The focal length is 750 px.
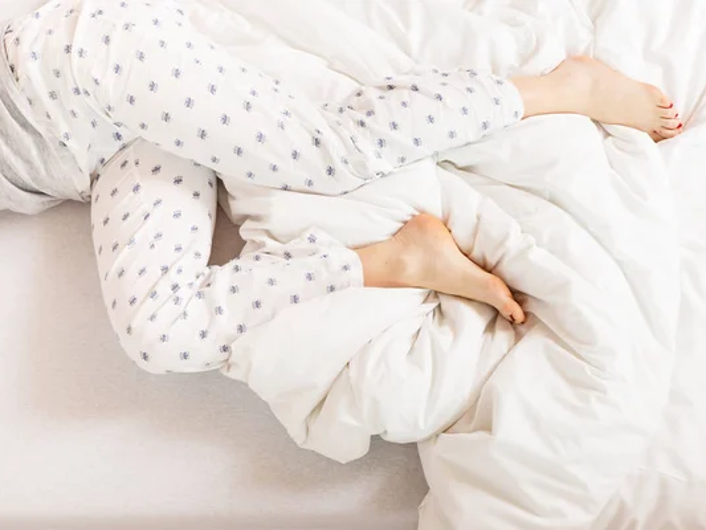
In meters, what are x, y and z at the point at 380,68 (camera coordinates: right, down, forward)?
(0.04, -0.28, 1.06)

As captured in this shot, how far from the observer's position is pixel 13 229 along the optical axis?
110 cm

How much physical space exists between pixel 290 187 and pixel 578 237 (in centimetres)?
37

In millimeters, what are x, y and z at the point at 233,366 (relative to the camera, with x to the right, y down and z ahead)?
(-148, 126, 926)

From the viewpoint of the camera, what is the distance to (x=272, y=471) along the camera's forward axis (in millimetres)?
948

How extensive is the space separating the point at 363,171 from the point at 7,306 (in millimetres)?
534

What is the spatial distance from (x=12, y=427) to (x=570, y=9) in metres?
0.97

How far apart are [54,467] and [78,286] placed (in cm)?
25

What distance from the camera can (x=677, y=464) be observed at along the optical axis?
833 millimetres

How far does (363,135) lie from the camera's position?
960mm

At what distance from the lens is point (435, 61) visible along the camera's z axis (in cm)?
108

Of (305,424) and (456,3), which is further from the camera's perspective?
(456,3)

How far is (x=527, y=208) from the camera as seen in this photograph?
946 millimetres

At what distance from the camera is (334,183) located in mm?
972

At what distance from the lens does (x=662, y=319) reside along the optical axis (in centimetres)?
87

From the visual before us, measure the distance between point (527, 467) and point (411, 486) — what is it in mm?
178

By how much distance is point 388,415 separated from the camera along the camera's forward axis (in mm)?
861

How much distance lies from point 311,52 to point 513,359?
1.75ft

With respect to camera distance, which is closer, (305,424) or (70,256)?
(305,424)

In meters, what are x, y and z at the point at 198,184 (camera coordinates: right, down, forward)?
(-0.21, -0.11, 1.02)
